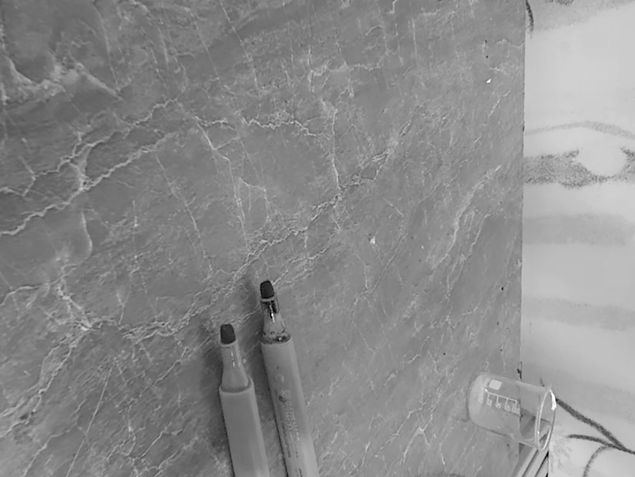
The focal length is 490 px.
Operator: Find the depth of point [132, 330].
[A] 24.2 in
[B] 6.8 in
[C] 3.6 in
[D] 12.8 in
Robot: B
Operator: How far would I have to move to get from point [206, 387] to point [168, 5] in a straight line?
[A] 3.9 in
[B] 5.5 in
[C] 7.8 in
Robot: B
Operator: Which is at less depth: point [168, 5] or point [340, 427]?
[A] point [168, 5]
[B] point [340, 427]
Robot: A
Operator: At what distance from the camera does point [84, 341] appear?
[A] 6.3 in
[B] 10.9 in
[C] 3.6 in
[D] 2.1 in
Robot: A
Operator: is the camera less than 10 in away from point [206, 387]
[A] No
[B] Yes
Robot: B
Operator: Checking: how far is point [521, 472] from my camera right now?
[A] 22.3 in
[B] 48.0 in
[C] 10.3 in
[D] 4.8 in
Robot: A
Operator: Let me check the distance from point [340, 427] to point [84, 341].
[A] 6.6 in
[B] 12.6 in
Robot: A
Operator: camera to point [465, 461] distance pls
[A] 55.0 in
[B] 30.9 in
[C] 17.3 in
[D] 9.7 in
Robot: C
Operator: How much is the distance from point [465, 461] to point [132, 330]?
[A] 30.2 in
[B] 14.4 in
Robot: B
